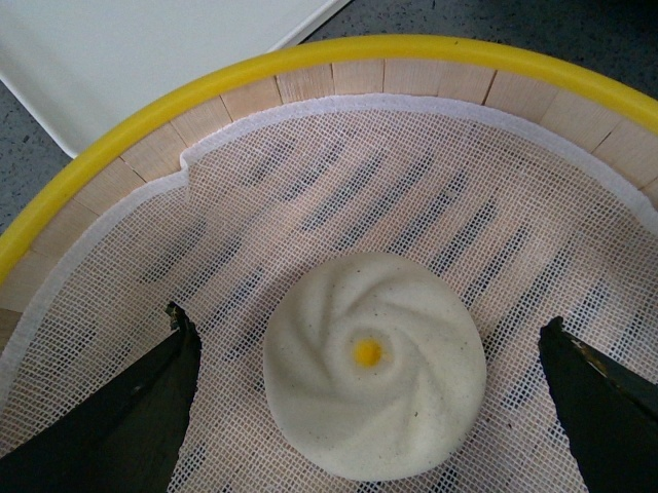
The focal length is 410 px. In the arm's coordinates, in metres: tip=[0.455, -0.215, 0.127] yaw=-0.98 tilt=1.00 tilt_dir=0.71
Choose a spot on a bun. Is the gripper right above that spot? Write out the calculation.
Bun: at (373, 364)
Where the gripper would land: (364, 338)
Error right in the image ~ 0.003 m
Error up in the image ~ -0.008 m
Image right, in the arm's axes = (cos(yaw), sin(yaw)) = (cos(-0.98), sin(-0.98)) = (0.557, -0.830)
Image up, in the arm's axes = (-sin(yaw), cos(yaw)) = (0.830, 0.557)
Move = error right * image right + error up * image up = 0.003 * (0.557, -0.830) + (-0.008) * (0.830, 0.557) = (-0.005, -0.007) m
Goal = tip + move = (0.455, -0.215) + (-0.005, -0.007) = (0.450, -0.222) m
Length of the move = sqrt((-0.005)**2 + (-0.007)**2) = 0.009 m
Lined up (within 0.02 m)? 0.009 < 0.02, so yes
